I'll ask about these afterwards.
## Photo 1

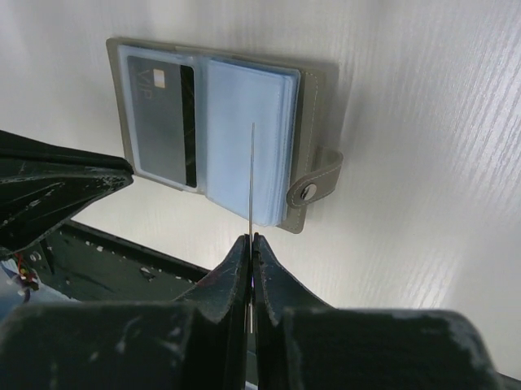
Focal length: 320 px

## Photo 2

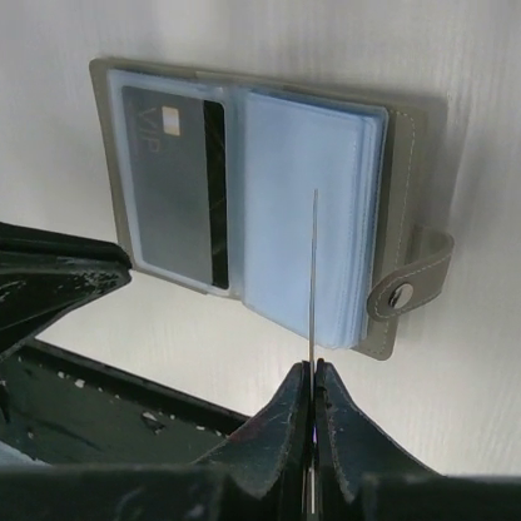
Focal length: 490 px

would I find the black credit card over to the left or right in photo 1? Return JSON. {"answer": "left"}
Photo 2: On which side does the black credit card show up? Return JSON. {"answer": "left"}
